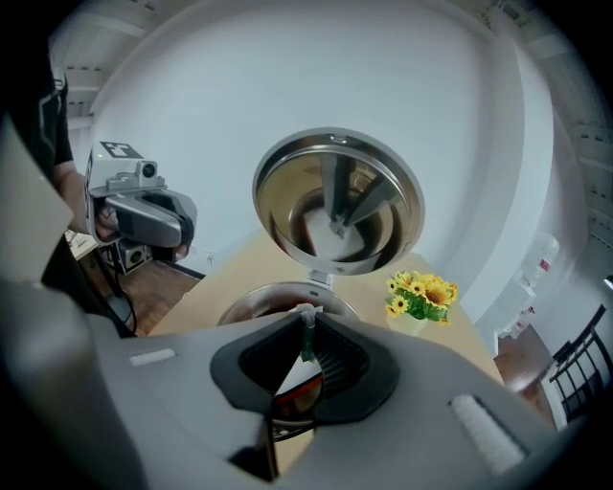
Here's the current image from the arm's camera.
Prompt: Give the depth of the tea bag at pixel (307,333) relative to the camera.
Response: Somewhere near 10.2 centimetres.

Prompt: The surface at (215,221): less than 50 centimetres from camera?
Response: no

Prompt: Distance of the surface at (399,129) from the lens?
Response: It's about 55.3 centimetres away.

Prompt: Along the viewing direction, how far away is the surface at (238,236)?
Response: About 102.4 centimetres from the camera.

